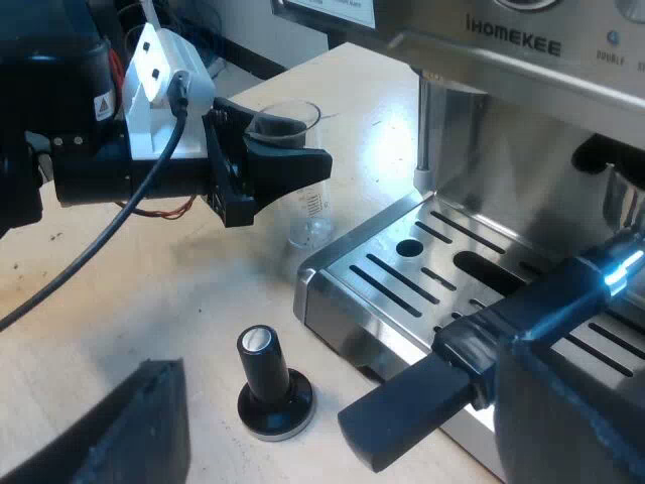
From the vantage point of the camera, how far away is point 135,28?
7.761ft

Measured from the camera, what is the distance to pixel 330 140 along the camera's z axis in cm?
65.3

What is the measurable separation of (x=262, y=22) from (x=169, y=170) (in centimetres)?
183.7

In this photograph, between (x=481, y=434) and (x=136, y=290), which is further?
(x=136, y=290)

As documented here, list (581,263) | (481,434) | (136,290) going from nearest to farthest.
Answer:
(581,263), (481,434), (136,290)

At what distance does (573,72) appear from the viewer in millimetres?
197

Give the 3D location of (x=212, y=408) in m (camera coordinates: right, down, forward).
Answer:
(-0.080, 0.104, 0.414)

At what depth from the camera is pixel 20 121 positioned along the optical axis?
0.356 metres

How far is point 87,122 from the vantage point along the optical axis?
38.0 cm

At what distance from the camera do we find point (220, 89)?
2.299 metres

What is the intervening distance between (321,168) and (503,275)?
0.152 metres

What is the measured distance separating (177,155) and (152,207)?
194 mm

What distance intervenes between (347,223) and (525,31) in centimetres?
34.8

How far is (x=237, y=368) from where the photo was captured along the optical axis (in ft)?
1.435

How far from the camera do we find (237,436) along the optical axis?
396mm

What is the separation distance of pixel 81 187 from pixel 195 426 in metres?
0.172

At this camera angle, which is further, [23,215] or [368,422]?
[23,215]

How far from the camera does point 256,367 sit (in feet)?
1.199

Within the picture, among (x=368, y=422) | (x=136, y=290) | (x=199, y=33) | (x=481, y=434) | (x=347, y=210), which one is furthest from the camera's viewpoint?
(x=199, y=33)

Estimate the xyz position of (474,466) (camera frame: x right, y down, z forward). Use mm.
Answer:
(84, 125, 364)

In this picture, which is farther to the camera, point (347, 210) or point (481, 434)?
point (347, 210)

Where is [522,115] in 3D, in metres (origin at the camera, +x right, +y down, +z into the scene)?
(0.113, -0.082, 0.367)

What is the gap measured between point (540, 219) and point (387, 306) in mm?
114
